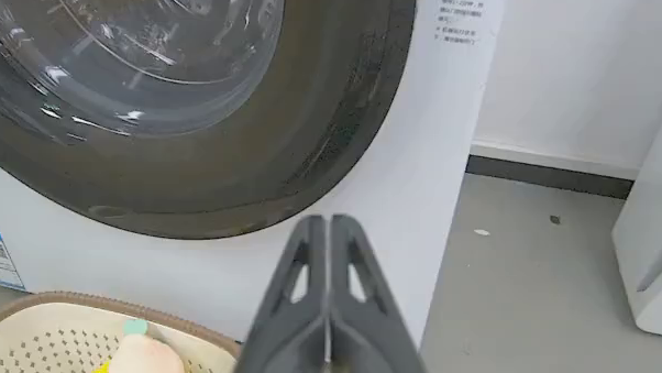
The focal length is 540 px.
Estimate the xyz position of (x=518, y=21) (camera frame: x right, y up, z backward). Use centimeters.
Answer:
(29.0, 25.6, -85.0)

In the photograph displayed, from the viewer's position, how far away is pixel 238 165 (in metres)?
0.47

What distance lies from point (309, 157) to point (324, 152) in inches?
0.62

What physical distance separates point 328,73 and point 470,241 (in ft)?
1.91

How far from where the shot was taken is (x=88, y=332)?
1.913 feet

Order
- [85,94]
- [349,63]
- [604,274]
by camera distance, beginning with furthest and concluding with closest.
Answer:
[604,274] > [85,94] > [349,63]

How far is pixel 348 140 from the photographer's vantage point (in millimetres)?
412

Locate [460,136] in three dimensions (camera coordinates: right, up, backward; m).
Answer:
(0.103, 0.040, -0.439)

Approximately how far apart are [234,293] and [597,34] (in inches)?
26.17

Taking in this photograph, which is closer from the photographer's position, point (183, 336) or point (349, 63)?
point (349, 63)

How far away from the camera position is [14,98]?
50.3cm

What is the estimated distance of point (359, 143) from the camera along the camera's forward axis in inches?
16.06

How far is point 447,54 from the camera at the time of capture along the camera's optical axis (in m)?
0.40

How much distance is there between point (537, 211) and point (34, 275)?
2.655 feet

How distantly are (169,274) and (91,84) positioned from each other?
0.23m

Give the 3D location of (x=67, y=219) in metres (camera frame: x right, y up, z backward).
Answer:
(-0.302, -0.037, -0.609)

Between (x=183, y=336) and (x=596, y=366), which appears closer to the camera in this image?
(x=183, y=336)

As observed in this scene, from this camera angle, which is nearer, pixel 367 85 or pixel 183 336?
pixel 367 85

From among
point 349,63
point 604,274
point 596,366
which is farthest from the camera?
point 604,274

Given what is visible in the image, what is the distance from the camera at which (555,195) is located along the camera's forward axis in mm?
1014

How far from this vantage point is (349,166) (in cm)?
42.2

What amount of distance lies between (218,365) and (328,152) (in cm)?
25.4

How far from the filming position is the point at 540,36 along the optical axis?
0.86 metres
